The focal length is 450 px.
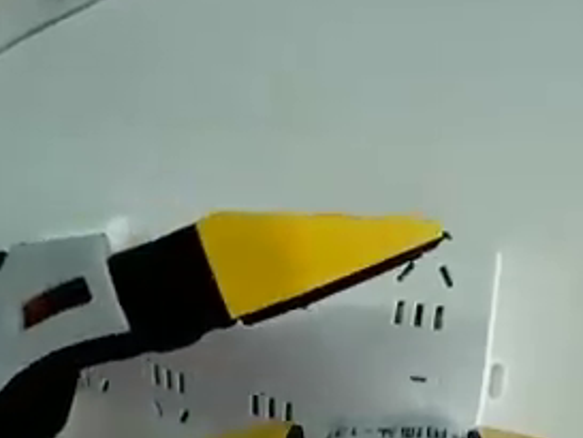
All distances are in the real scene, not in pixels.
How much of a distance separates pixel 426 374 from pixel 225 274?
0.257ft

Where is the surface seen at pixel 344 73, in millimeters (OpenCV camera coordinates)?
(24, -69, 207)

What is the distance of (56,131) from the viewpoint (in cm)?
28.1

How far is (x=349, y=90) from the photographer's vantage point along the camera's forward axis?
20.3cm

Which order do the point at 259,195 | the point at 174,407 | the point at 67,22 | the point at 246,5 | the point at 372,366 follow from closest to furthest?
the point at 372,366
the point at 174,407
the point at 259,195
the point at 246,5
the point at 67,22

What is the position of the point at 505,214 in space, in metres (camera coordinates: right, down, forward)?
(0.083, -0.002, 0.163)

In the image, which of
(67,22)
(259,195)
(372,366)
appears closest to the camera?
(372,366)

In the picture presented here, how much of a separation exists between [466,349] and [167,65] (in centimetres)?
22.4

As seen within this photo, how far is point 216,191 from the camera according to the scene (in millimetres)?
214

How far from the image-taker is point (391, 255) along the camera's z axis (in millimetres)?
88

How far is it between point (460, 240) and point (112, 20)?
286 mm

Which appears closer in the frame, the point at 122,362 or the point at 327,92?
the point at 122,362

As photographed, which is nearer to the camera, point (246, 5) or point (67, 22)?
point (246, 5)

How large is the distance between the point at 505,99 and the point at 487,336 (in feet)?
0.35

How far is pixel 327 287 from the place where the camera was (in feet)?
0.29

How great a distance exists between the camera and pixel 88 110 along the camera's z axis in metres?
0.27

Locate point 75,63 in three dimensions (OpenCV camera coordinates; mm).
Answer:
(-166, -114, 297)

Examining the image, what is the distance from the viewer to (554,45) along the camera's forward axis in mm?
173

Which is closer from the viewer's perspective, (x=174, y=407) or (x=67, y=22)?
(x=174, y=407)

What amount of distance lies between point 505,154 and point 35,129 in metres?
0.31

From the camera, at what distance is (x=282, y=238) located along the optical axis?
8.8 centimetres

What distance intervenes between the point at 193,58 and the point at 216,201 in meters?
0.09

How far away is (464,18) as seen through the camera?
19.3 centimetres
